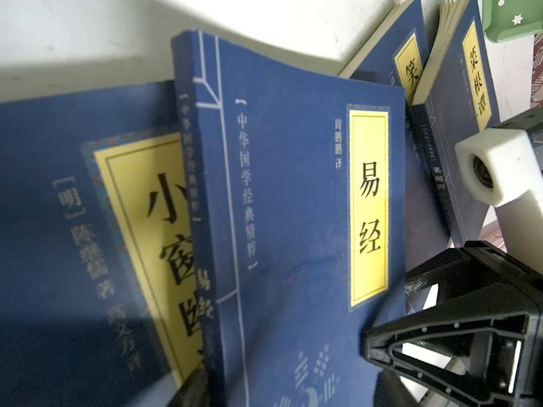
Q: To be horizontally centred in the wrist-camera photo, does the yellow label located at [369, 167] need to move right or left?
A: left
Q: Would the fingertips stop short of being level with the yellow label located at [369, 167] if the gripper moved 2 in the way it points? Reply YES or NO.
A: YES
